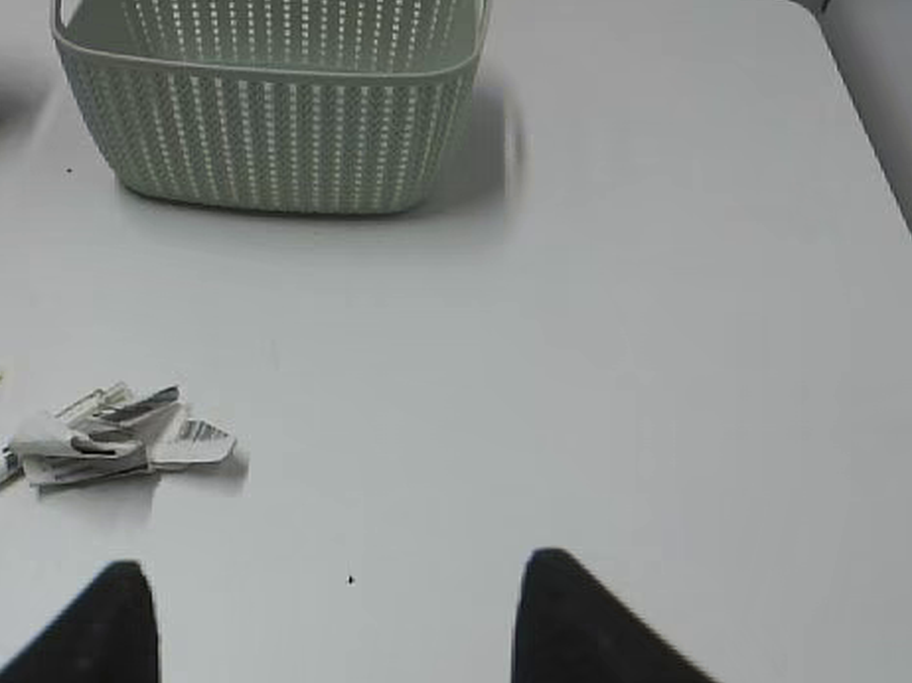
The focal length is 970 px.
For the fingertips to be even with the basket at (277, 101), the arm must advance 36.8 centimeters.
Relative to where the gripper currently aims, the basket at (277, 101) lies 2.2 centimeters left and 2.6 centimeters up.
To bring the tool in line with the paper at (111, 435), nudge it left.
The forward offset of the paper at (111, 435) from the gripper's fingertips along the gripper's pointing direction is 27.0 centimeters.
